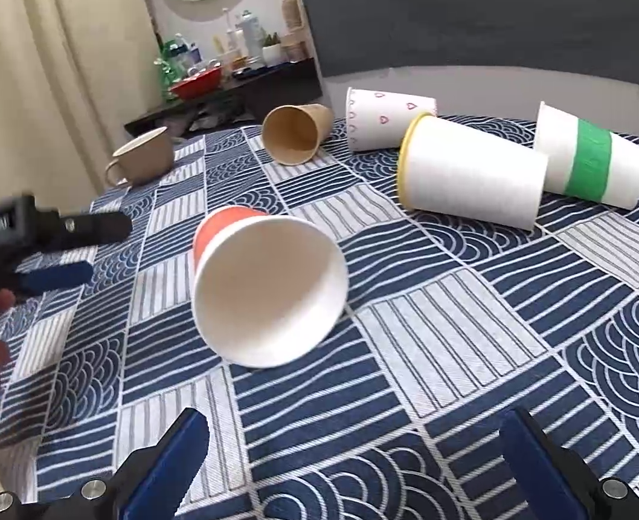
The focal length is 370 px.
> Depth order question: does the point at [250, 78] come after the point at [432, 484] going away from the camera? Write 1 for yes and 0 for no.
1
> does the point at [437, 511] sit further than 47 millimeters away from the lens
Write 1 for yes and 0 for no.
1
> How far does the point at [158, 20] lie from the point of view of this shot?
Close to 1197 millimeters.
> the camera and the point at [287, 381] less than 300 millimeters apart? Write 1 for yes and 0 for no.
1
